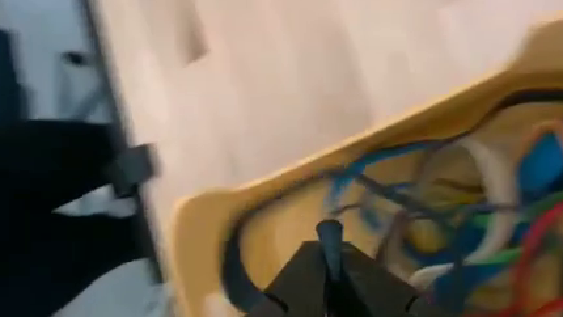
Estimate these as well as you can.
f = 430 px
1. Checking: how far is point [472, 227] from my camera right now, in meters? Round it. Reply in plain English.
Relative to the camera, point [472, 227] sits at a depth of 0.18 meters.
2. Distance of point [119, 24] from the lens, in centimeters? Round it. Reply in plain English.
From the lens, point [119, 24] is about 33 centimeters away.
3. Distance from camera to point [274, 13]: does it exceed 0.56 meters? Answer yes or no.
No
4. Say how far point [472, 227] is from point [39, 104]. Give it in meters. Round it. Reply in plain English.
The segment joining point [472, 227] and point [39, 104] has a length of 1.95 meters.
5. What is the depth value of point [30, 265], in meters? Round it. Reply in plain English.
The camera is separated from point [30, 265] by 0.71 meters.
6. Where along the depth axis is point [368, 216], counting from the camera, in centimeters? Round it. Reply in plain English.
In this image, the depth of point [368, 216] is roughly 22 centimeters.
